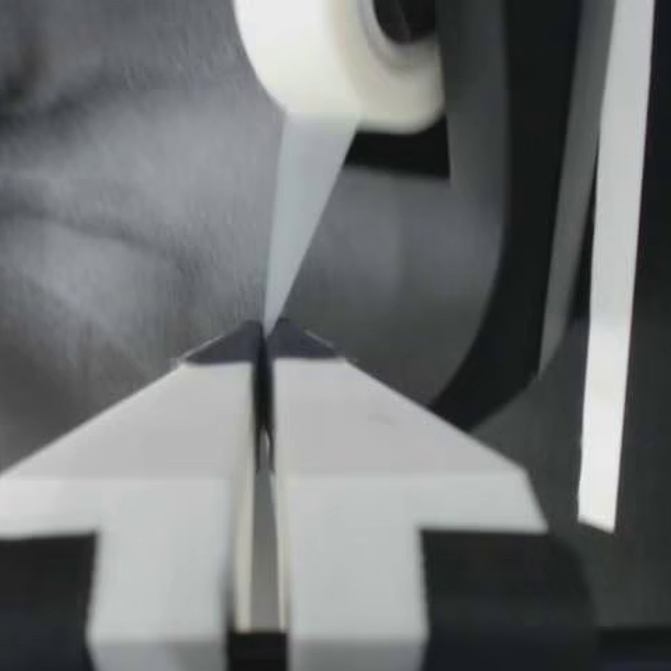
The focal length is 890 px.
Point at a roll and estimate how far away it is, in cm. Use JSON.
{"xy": [326, 56], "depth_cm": 14.5}
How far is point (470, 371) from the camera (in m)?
0.17
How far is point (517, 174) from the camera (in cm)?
16.0
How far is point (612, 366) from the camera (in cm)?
20.0
